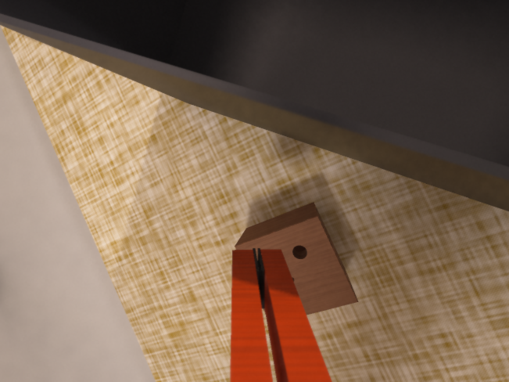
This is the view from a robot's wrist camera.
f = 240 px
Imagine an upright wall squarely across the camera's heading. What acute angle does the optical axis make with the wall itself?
14 deg

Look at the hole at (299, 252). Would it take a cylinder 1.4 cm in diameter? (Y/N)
N

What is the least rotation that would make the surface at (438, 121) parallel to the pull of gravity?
90 deg

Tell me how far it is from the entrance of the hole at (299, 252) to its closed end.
1.3 cm

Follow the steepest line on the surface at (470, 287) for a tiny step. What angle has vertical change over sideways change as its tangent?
0 deg

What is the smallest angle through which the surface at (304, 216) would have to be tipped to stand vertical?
1 deg

